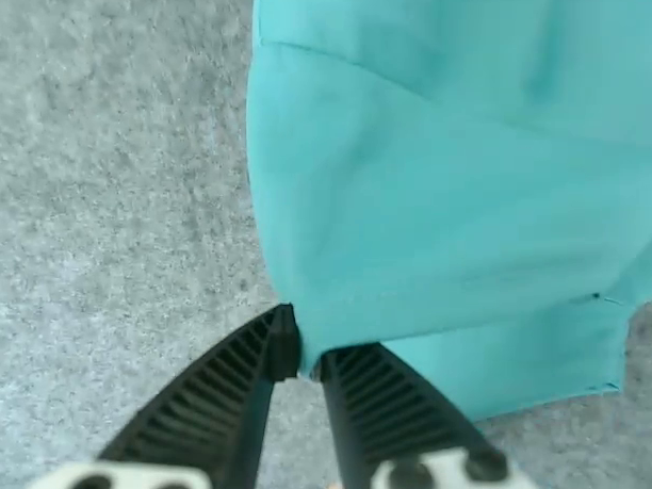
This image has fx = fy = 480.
The photo places the spot at x=198, y=335 at a depth of 24.6cm.
Seen from the camera, the spot at x=495, y=1 lies at a depth of 18.5cm.
In this image, the depth of the spot at x=66, y=237 is roughly 23.4cm.
